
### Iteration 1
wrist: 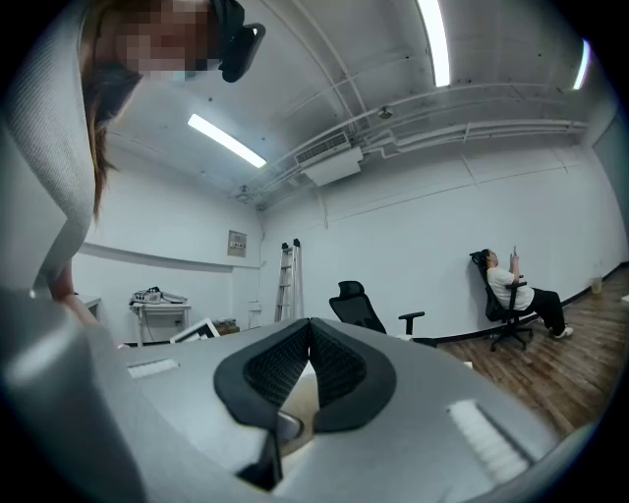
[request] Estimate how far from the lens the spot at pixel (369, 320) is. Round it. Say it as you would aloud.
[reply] Four feet.
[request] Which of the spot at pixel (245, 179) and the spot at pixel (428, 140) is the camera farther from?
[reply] The spot at pixel (245, 179).
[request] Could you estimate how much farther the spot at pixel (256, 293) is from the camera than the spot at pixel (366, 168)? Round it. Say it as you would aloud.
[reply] Two feet.
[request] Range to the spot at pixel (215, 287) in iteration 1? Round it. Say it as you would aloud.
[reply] Eight feet.

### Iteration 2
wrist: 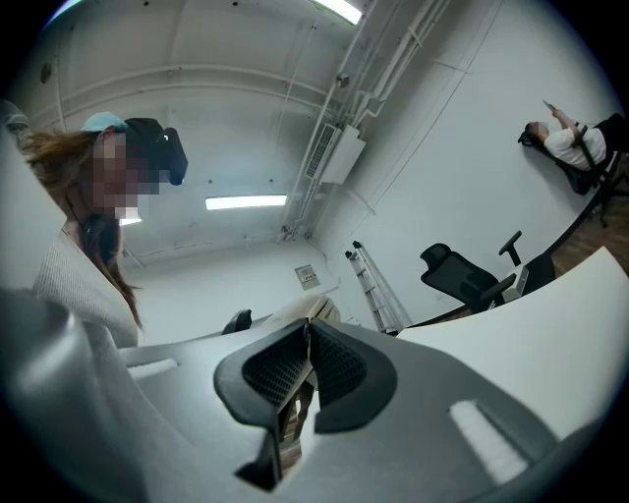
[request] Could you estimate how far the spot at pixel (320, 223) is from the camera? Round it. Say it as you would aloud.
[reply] Eleven feet.
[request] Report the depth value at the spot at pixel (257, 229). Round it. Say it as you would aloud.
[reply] Ten feet.
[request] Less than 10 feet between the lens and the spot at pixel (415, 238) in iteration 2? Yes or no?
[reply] Yes.
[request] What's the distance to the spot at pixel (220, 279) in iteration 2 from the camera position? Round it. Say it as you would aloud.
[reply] Eight feet.
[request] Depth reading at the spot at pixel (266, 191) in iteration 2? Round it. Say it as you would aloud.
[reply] Eight feet.
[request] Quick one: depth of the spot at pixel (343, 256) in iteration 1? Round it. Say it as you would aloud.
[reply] Eight feet.
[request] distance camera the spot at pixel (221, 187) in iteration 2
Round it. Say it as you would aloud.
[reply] Seven feet.
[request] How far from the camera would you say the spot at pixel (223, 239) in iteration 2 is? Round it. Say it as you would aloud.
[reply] Nine feet.
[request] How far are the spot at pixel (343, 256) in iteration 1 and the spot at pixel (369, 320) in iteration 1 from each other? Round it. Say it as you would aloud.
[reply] Four feet.
